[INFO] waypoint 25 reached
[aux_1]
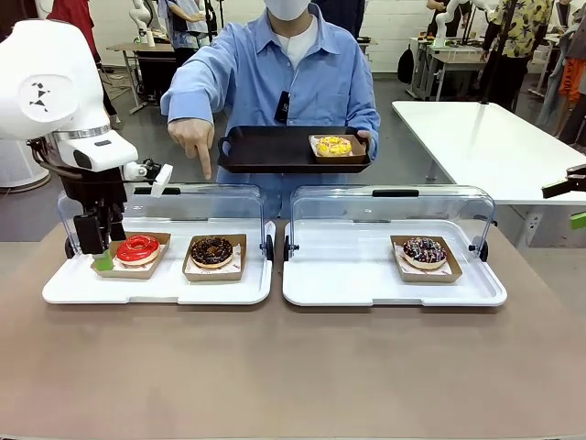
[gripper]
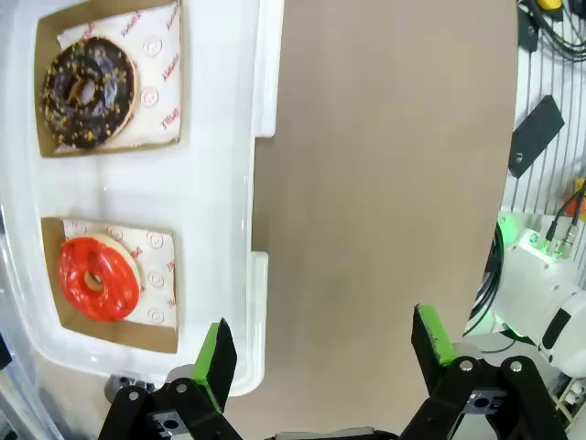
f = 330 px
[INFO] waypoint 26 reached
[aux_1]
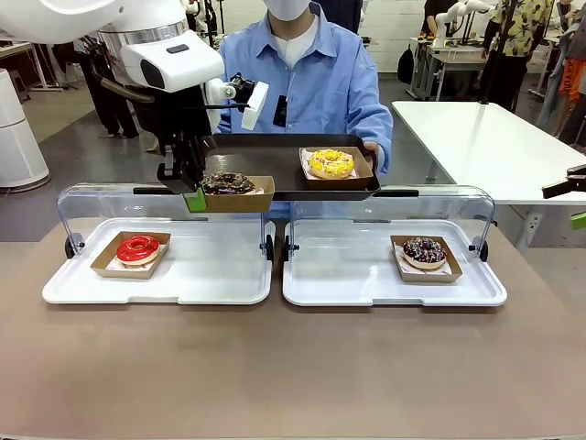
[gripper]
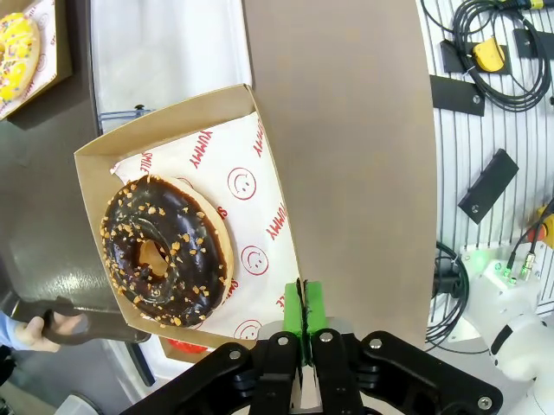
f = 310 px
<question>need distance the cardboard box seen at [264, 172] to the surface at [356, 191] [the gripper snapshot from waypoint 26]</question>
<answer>0.292 meters</answer>
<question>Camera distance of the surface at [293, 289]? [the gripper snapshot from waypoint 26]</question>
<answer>0.139 meters</answer>
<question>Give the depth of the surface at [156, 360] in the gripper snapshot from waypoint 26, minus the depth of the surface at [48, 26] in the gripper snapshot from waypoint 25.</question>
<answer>0.369 meters</answer>
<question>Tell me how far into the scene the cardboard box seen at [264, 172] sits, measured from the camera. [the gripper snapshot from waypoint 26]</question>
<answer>0.158 meters</answer>
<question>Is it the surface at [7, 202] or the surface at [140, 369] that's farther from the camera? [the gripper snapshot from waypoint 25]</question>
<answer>the surface at [140, 369]</answer>
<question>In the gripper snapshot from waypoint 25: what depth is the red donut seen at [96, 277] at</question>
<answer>0.280 meters</answer>
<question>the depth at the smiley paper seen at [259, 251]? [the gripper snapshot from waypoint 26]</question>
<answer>0.169 meters</answer>
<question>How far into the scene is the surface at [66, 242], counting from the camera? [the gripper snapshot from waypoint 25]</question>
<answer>0.261 meters</answer>
